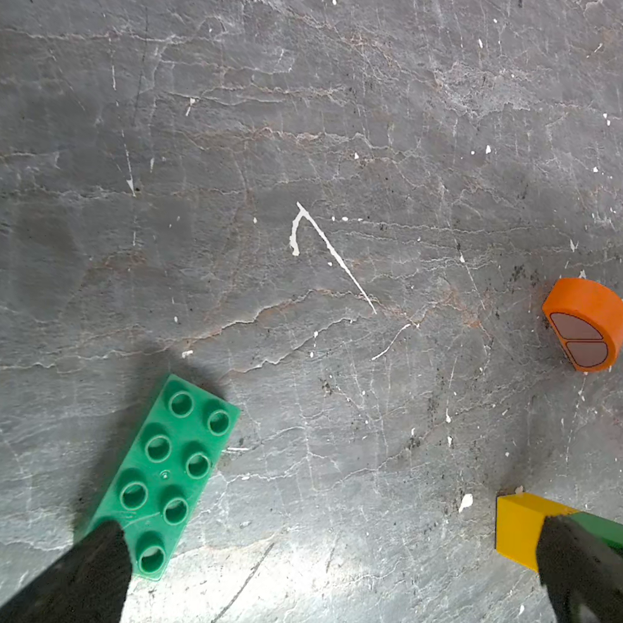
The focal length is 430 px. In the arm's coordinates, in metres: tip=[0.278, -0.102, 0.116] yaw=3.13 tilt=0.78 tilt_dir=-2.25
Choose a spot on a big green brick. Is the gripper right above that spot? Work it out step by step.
Big green brick: pixel (166, 471)
Spot straight below the gripper: (211, 459)
Offset right in the picture ≈ -0.021 m
Offset up in the picture ≈ 0.002 m
Picture right, in the arm's axes = (cos(yaw), sin(yaw)) = (cos(3.13), sin(3.13)) = (-1.000, 0.012)
Picture up, in the arm's axes = (-sin(yaw), cos(yaw)) = (-0.012, -1.000)
Move = offset right * picture right + offset up * picture up = -0.021 * (-1.000, 0.012) + 0.002 * (-0.012, -1.000) = (0.021, -0.002) m
New position = tip + move = (0.278, -0.102) + (0.021, -0.002) = (0.299, -0.104) m
Distance to move = sqrt(0.021^2 + (-0.002)^2) = 0.021 m
Lined up (within 0.02 m)? 0.021 >= 0.02, so no
